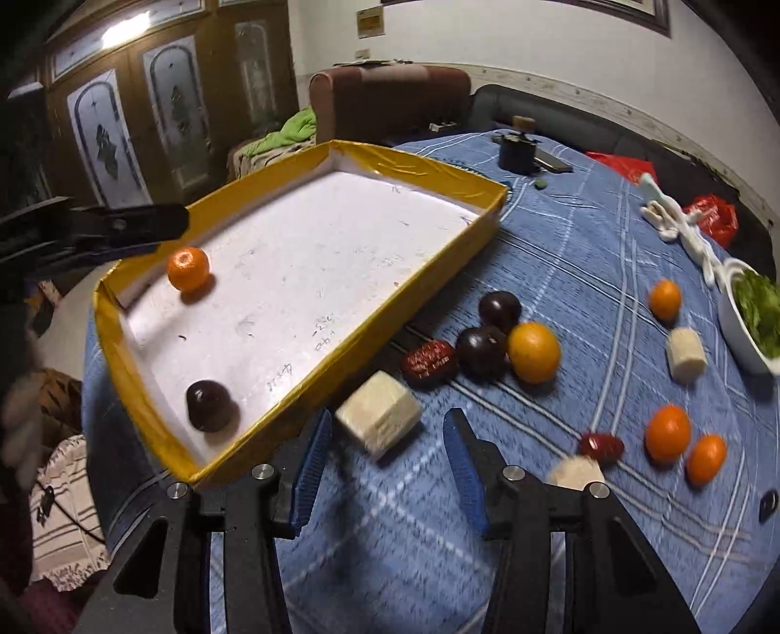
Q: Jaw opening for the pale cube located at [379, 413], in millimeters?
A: Probably around 32 mm.
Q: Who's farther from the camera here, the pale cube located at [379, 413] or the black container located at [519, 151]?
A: The black container.
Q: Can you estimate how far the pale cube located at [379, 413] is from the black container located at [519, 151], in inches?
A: My estimate is 16.7 in.
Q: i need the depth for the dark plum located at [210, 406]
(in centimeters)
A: 13.0 cm from the camera.
